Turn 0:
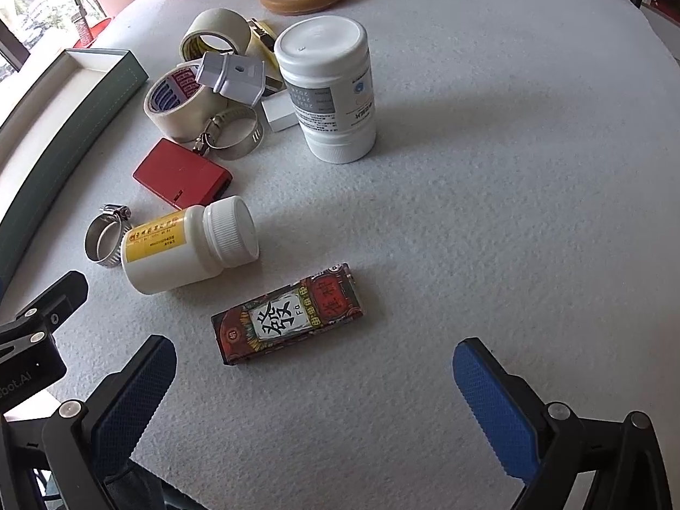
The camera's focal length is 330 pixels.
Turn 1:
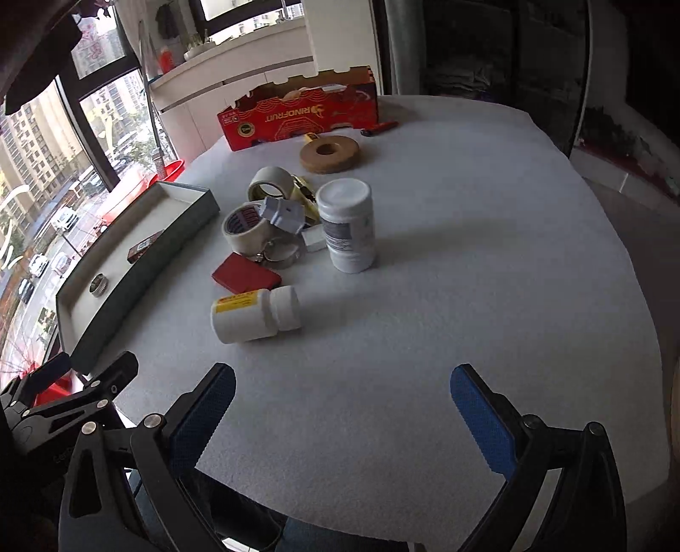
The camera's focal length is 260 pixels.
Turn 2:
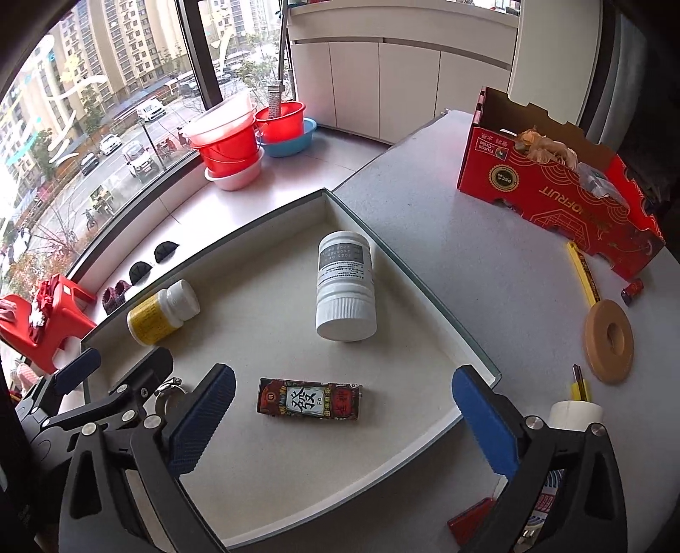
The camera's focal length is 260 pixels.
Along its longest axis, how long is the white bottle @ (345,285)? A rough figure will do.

8 cm

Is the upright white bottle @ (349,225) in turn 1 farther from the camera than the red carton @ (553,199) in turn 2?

nope

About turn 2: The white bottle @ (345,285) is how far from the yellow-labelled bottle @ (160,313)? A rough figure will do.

15 cm

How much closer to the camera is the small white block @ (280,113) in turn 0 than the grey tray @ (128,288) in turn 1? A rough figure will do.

4 cm

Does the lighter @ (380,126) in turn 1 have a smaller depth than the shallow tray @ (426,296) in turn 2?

nope

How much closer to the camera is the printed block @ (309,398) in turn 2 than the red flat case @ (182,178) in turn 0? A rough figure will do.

3 cm

